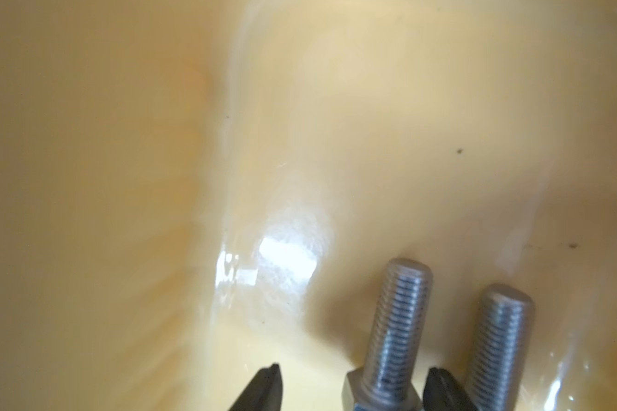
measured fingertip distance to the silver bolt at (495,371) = 4.5 centimeters.
